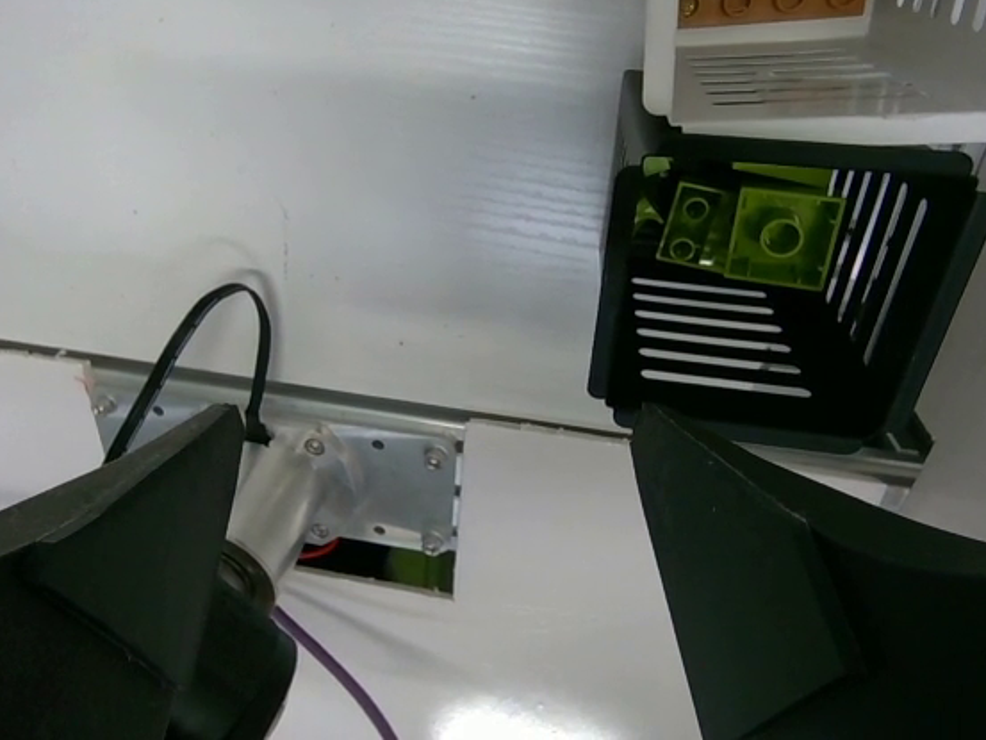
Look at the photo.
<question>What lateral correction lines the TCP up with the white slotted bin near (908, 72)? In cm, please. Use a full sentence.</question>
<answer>I need to move sideways to line up with the white slotted bin, and the move is 12.7 cm to the right.</answer>
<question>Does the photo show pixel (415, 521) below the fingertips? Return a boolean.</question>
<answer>True.</answer>
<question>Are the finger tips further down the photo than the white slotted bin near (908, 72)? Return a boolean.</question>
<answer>True.</answer>
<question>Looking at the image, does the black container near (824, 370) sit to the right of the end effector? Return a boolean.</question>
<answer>True</answer>
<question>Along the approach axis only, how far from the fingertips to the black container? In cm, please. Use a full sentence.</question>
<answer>The fingertips would draw level with the black container after a forward move of 4.9 cm.</answer>
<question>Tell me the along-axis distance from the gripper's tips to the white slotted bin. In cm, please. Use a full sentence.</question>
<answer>Moving straight along its axis, the tool tip reaches the level of the white slotted bin after 9.0 cm.</answer>
